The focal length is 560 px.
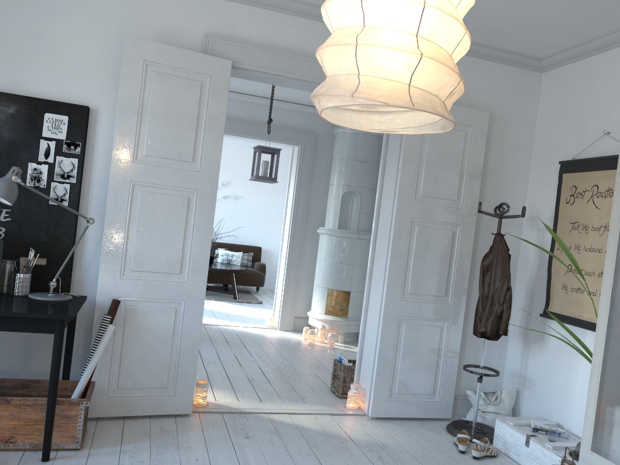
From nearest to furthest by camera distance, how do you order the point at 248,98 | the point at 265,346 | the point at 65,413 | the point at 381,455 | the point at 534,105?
the point at 65,413, the point at 381,455, the point at 534,105, the point at 265,346, the point at 248,98

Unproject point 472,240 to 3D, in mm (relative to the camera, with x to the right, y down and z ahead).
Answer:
(1221, 59, 4177)

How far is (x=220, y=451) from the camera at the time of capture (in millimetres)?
3176

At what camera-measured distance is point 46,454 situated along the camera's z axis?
9.23 ft

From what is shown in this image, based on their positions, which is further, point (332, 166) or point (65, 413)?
point (332, 166)

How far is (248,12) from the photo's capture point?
3725 millimetres

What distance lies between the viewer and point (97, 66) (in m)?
3.48

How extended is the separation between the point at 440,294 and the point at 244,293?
249 inches

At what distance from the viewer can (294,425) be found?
373 cm

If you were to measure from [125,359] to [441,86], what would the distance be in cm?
293

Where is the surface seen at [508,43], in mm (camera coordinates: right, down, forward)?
(1428, -1364, 4021)

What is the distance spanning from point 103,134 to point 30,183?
0.52 metres

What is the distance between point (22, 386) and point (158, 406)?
0.81 meters

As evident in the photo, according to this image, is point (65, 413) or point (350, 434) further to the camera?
point (350, 434)

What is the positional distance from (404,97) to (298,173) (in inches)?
231

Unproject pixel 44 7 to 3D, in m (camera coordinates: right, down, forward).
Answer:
(-1.60, -1.36, 3.39)

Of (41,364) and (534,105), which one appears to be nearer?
(41,364)

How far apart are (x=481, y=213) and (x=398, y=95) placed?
11.1 feet

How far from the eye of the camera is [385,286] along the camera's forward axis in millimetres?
4006

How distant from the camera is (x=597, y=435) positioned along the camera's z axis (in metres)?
4.68

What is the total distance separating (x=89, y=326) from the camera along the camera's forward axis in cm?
354

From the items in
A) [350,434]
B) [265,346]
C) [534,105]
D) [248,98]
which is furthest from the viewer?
[248,98]

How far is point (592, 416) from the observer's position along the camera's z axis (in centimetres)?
259
